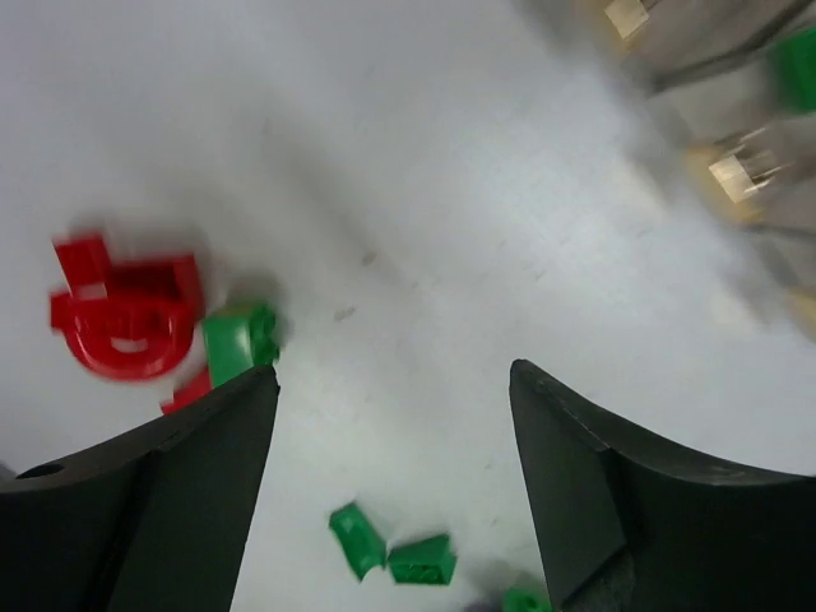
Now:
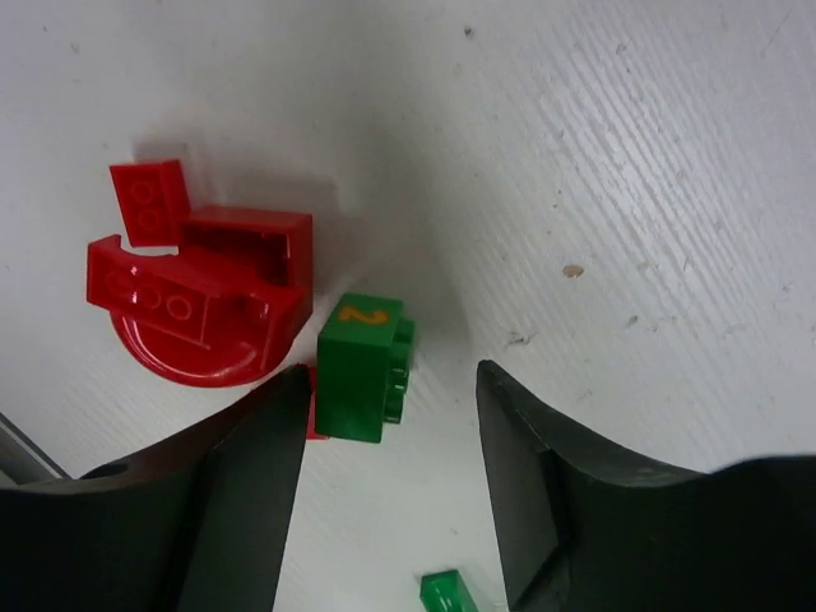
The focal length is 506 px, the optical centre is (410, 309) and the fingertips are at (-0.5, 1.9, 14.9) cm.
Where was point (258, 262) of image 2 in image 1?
[160, 289]
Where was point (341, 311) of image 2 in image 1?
[222, 314]
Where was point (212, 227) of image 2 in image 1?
[127, 270]
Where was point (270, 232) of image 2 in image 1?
[167, 266]
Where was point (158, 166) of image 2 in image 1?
[86, 239]
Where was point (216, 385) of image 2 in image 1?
[143, 375]
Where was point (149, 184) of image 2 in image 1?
[82, 251]
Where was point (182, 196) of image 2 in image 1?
[105, 256]
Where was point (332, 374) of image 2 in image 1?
[219, 356]
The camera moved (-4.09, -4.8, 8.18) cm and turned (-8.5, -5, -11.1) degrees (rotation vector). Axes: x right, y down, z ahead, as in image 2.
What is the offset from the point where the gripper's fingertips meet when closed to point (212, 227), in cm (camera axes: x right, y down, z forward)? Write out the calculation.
In image 1: (127, 270)
Lens distortion: small
Without the rotation = (127, 270) rotated by (8.5, 5, 11.1) degrees = (194, 147)
Parallax in y = 147 - 227 = -80 px
Pixels from centre = 147 - 309 = -162 px
Depth = (focal length × move down - pixels from centre × move ahead) / parallax = (506 × (-4.8) - (-162) × 8.18) / (-80) = (-2428.8 - (-1325.16)) / (-80) = -1103.64 / (-80) = 13.8 cm
Right of the camera = (x - centre x) × depth / focal length = (212 - 410) × 13.8 / 506 = -5.4 cm
Down from the camera = (y - centre y) × depth / focal length = (227 - 309) × 13.8 / 506 = -2.2 cm
Offset = (right, down, depth) - fingertips = (-5.4, -2.2, 13.8) - (-0.5, 1.9, 14.9) = (-4.9, -4.1, -1.1) cm
Is that point where the fingertips would close? no
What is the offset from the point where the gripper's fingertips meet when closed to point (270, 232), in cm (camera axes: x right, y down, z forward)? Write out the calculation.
In image 1: (167, 266)
Lens distortion: small
Without the rotation = (167, 266) rotated by (8.5, 5, 11.1) degrees = (232, 150)
Parallax in y = 150 - 232 = -82 px
Pixels from centre = 150 - 309 = -159 px
Depth = (focal length × move down - pixels from centre × move ahead) / parallax = (506 × (-4.8) - (-159) × 8.18) / (-82) = (-2428.8 - (-1300.62)) / (-82) = -1128.18 / (-82) = 13.8 cm
Right of the camera = (x - centre x) × depth / focal length = (270 - 410) × 13.8 / 506 = -3.8 cm
Down from the camera = (y - centre y) × depth / focal length = (232 - 309) × 13.8 / 506 = -2.1 cm
Offset = (right, down, depth) - fingertips = (-3.8, -2.1, 13.8) - (-0.5, 1.9, 14.9) = (-3.3, -4.0, -1.1) cm
Is that point where the fingertips would close? no
